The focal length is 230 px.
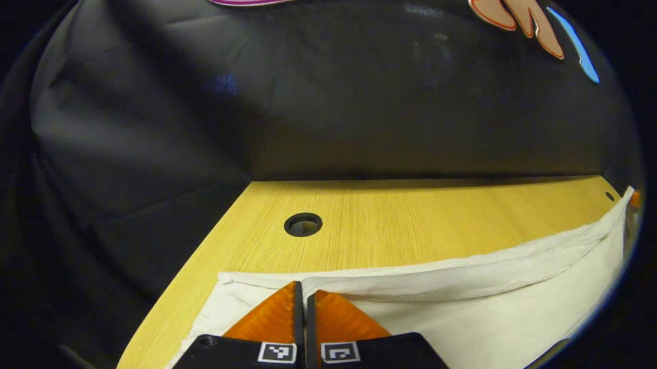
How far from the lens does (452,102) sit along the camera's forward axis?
11.21 inches

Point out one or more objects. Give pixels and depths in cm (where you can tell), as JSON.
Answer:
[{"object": "worktop", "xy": [421, 223], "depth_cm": 29.1}, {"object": "trousers", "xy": [511, 307]}]

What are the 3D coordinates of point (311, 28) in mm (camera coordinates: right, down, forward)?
(-16, -235, 227)

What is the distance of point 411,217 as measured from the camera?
0.999ft

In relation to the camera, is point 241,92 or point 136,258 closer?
point 241,92

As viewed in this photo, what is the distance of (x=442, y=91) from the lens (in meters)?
0.275

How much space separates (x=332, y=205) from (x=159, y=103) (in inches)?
13.99

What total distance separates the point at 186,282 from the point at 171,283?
23 millimetres

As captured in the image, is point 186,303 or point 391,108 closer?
point 186,303

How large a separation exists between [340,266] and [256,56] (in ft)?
1.076

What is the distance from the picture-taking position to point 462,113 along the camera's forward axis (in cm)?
29.3

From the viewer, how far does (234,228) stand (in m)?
0.298

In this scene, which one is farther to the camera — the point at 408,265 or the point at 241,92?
the point at 241,92

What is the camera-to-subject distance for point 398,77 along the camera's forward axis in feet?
0.882

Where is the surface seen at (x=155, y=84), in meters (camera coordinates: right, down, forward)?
(-0.285, -0.196, 0.255)

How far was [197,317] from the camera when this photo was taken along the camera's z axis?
0.513 feet

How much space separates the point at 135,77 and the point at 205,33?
0.525 feet

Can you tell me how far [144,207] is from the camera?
34.3cm
